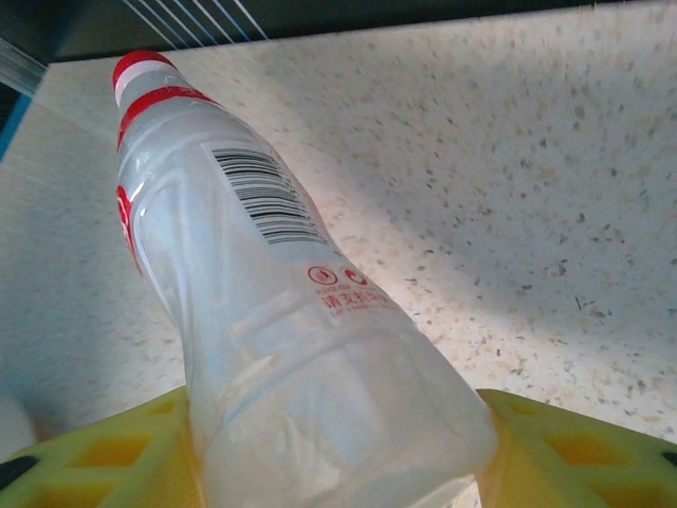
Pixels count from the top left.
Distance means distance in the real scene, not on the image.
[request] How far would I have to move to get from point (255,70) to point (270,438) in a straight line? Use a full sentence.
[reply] Point (255,70) and point (270,438) sit about 0.268 m from each other.
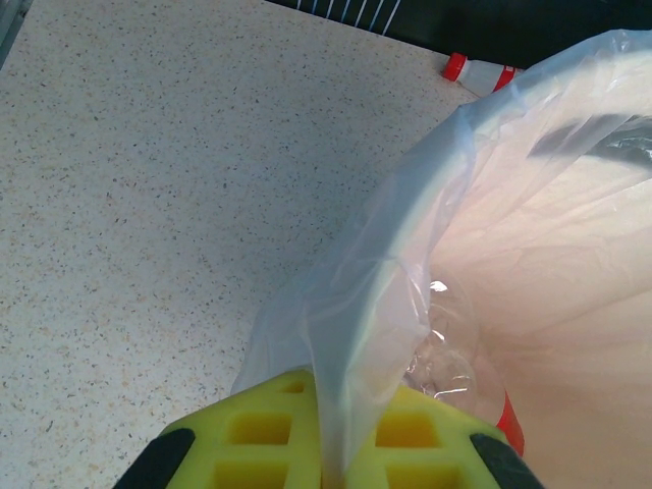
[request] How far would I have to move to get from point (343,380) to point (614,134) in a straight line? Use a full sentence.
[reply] Point (343,380) and point (614,134) sit about 0.139 m from each other.
